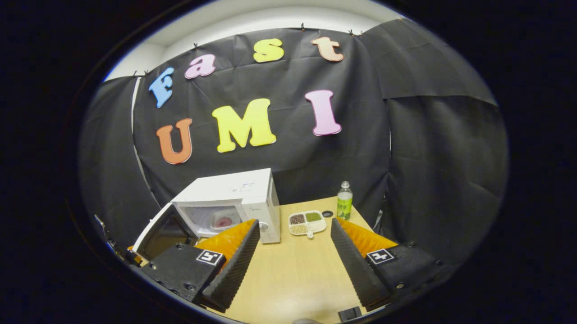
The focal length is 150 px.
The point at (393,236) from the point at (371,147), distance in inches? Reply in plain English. My estimate is 35 inches.
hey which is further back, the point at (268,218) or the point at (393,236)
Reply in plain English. That would be the point at (393,236).
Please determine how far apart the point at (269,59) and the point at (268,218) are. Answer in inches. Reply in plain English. About 38 inches apart.
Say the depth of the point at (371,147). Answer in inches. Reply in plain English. About 32 inches from the camera.
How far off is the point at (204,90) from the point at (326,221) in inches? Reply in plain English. roughly 42 inches
